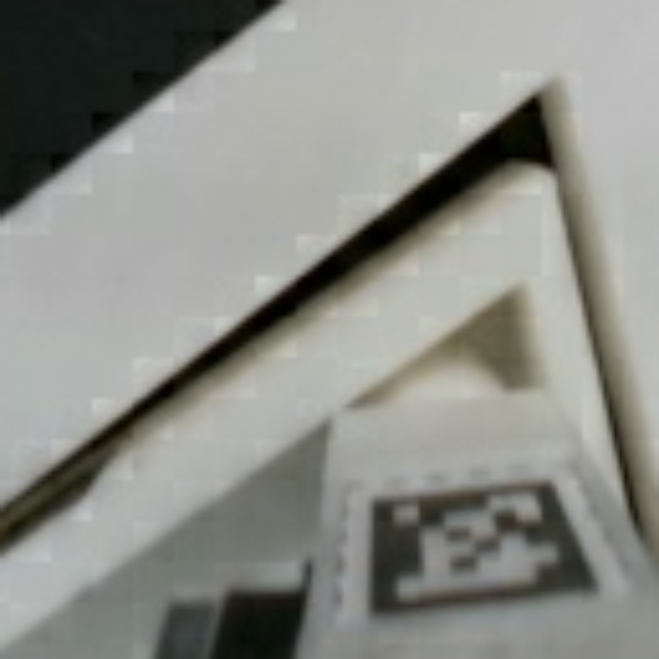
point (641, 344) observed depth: 0.11 metres.
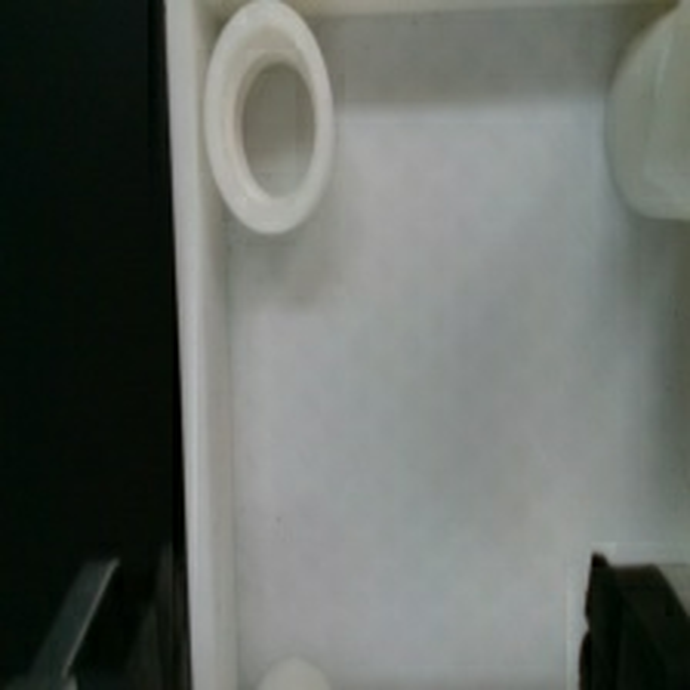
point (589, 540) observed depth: 0.16 metres.
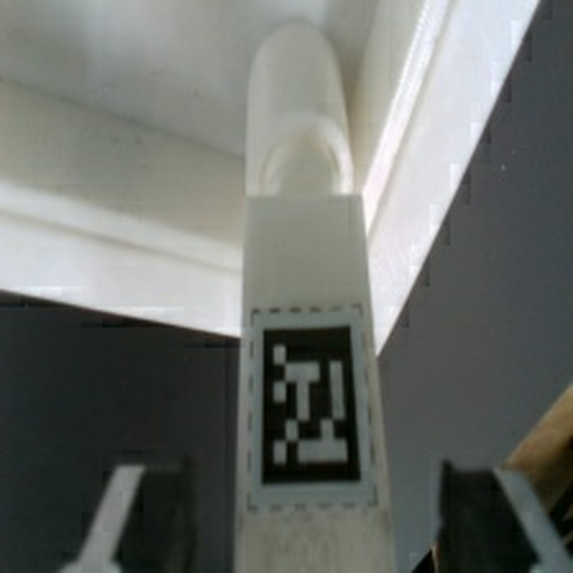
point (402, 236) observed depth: 0.13 metres.
